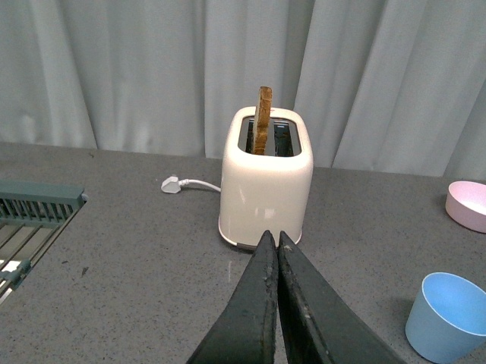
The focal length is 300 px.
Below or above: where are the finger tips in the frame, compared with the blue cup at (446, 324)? above
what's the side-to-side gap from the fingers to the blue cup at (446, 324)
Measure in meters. 0.197 meters right
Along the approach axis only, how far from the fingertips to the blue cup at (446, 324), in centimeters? approx. 11.5 centimeters
